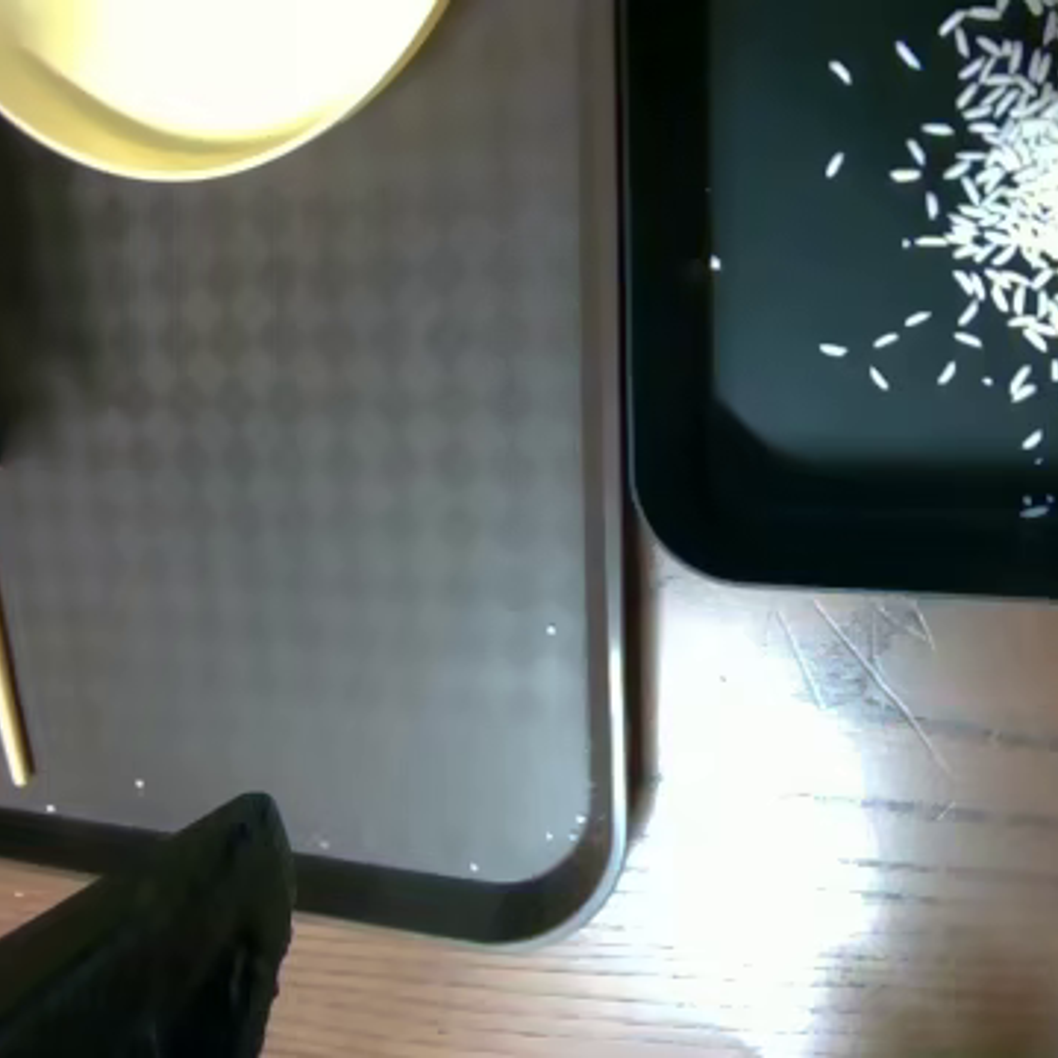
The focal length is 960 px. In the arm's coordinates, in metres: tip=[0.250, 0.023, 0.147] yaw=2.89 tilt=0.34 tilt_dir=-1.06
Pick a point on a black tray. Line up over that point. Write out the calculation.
Black tray: at (821, 483)
Spot straight below the gripper: (798, 586)
Gap right in the picture ≈ 0.001 m
Gap up in the picture ≈ 0.018 m
Picture right, in the arm's axes = (cos(yaw), sin(yaw)) = (cos(2.89), sin(2.89)) = (-0.969, 0.249)
Picture up, in the arm's axes = (-sin(yaw), cos(yaw)) = (-0.249, -0.969)
Move = gap right × picture right + gap up × picture up = 0.001 × (-0.969, 0.249) + 0.018 × (-0.249, -0.969) = (-0.005, -0.017) m
Goal = tip + move = (0.250, 0.023) + (-0.005, -0.017) = (0.245, 0.006) m
Distance to move = √((-0.005)² + (-0.017)²) = 0.018 m
Lined up already (within 0.02 m)? 0.018 < 0.02, so yes
